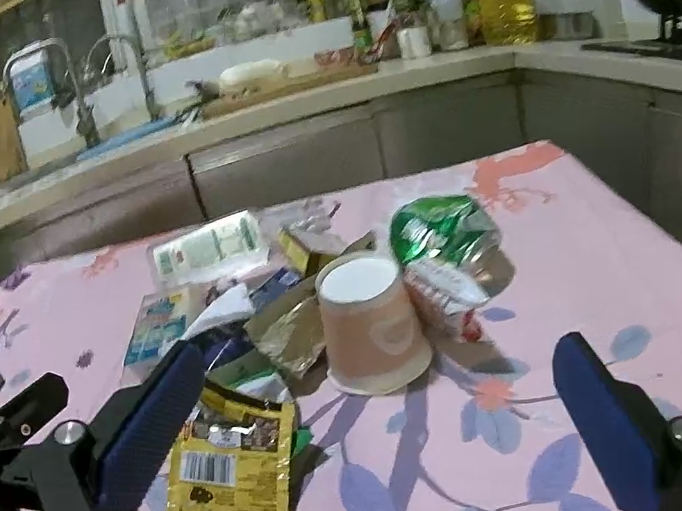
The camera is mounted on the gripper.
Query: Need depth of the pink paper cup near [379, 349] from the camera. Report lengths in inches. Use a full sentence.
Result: Measured from the camera, the pink paper cup near [379, 349] is 10.4 inches away.
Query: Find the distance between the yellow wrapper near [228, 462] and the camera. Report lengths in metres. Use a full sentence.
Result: The camera is separated from the yellow wrapper near [228, 462] by 0.222 metres.
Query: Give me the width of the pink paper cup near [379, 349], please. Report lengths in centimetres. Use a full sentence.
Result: The breadth of the pink paper cup near [379, 349] is about 6.0 centimetres.
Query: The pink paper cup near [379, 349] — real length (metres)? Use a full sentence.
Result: Tip to tip, the pink paper cup near [379, 349] measures about 0.099 metres.
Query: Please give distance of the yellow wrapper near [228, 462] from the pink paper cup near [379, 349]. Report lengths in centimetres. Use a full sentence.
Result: The straight-line distance between the yellow wrapper near [228, 462] and the pink paper cup near [379, 349] is 12.2 centimetres.
